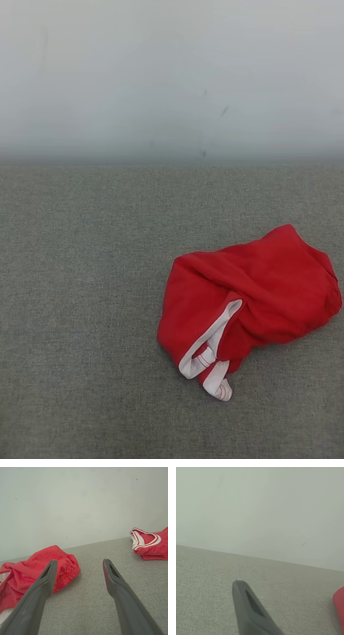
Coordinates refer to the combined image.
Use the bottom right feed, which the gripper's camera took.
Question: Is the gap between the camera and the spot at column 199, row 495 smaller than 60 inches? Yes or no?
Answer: yes

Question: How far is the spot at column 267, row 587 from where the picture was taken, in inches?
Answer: 15.1 inches

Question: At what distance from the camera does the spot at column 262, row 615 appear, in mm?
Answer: 93 millimetres

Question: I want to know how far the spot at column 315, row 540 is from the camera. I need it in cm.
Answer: 72.2 centimetres

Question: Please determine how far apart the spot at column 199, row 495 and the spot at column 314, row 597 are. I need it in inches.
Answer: 15.8 inches

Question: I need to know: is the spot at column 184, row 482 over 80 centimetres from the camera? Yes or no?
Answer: no

